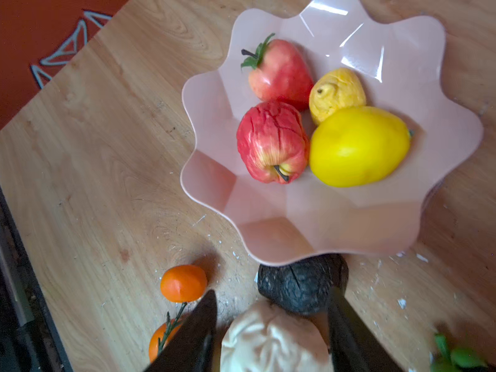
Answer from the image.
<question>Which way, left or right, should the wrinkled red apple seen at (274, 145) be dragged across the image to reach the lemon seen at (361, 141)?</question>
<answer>right</answer>
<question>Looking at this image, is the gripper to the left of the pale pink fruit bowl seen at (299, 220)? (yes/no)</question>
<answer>Yes.</answer>
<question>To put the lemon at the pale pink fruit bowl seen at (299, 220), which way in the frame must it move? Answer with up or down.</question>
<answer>down</answer>
